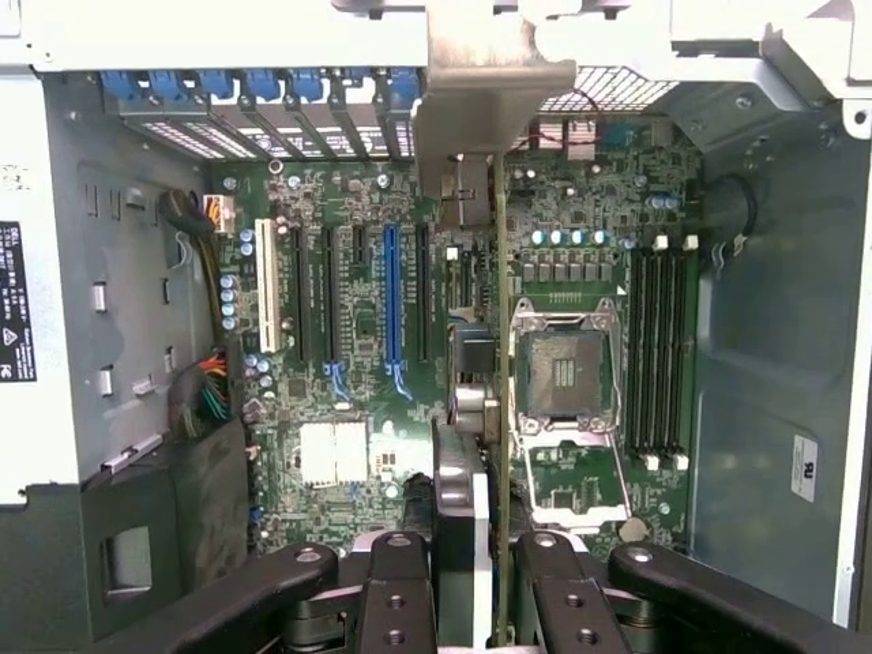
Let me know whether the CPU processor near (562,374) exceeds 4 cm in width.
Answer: yes
